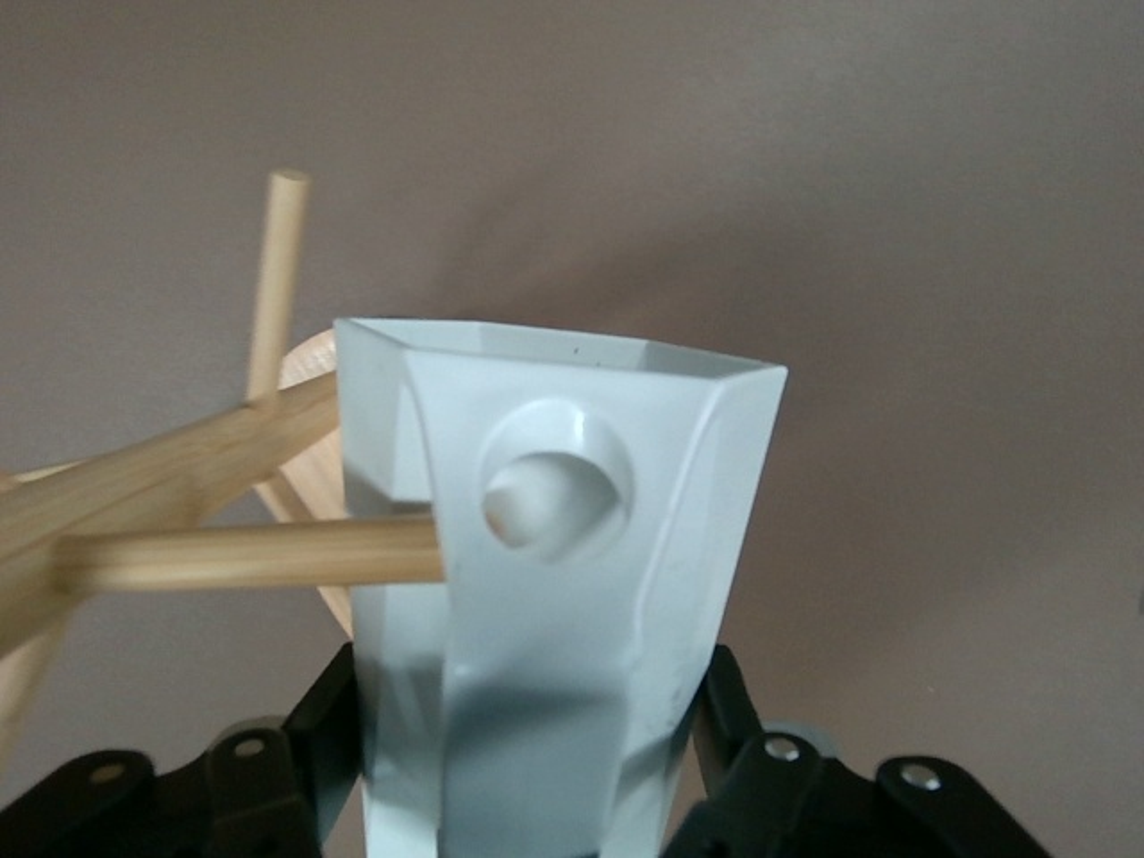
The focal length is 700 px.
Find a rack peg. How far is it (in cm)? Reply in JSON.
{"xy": [270, 556], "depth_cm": 10.6}
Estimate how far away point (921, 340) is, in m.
0.382
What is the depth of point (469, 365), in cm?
9.9
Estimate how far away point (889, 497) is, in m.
0.397
